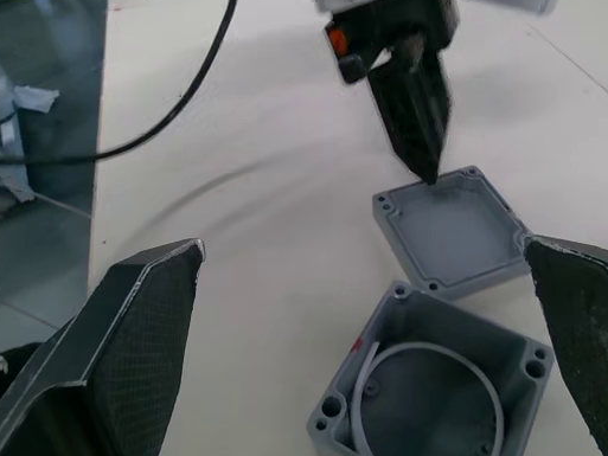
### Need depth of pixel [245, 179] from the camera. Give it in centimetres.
About 30.1 centimetres

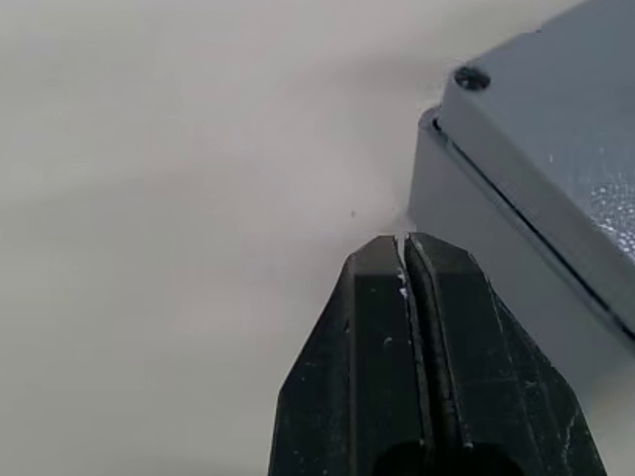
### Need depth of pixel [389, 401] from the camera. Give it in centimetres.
About 6.2 centimetres

